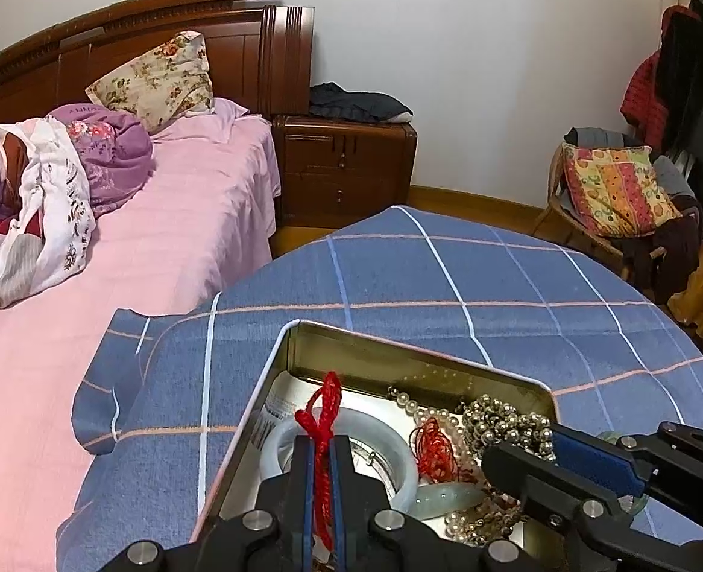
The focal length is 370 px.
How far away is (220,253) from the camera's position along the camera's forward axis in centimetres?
63.8

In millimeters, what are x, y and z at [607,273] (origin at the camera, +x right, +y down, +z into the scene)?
(308, -30, 371)

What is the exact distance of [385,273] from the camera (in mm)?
293

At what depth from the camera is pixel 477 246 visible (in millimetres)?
352

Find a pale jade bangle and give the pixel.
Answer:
(398,454)

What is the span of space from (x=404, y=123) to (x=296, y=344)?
55.68 inches

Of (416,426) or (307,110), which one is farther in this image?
(307,110)

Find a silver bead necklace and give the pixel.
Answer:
(507, 424)

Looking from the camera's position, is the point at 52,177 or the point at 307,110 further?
the point at 307,110

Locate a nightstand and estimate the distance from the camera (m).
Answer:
(344, 169), 1.383 m

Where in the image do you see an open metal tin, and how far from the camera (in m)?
(410, 356), 0.185 m

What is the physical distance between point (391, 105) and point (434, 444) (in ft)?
4.95

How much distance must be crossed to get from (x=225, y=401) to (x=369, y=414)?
0.260 ft

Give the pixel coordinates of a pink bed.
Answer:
[12,388]

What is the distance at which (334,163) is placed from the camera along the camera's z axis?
4.482ft

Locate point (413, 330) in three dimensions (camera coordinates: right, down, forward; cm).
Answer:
(4.2, 3.0, 25.1)

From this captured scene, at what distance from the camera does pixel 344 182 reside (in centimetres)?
141.1

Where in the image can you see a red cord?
(323, 412)

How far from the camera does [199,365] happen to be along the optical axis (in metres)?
0.20

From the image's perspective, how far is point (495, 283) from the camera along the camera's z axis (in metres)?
0.31

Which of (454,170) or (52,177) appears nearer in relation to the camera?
(52,177)

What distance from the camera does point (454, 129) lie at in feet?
5.54

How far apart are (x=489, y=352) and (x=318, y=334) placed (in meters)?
0.13
